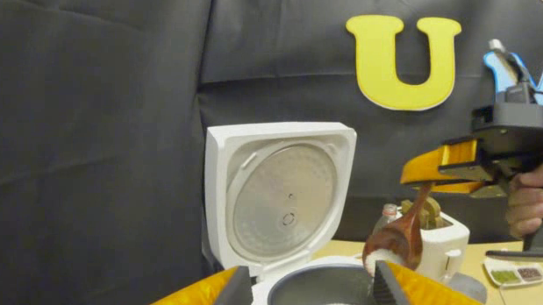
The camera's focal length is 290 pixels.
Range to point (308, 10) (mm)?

802 millimetres

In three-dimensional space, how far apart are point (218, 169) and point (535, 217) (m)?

0.330 metres

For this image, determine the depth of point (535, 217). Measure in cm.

16.2 centimetres

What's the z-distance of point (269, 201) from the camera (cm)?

38.6 centimetres

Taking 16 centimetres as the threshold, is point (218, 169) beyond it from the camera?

yes

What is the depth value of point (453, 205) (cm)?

71.1 centimetres

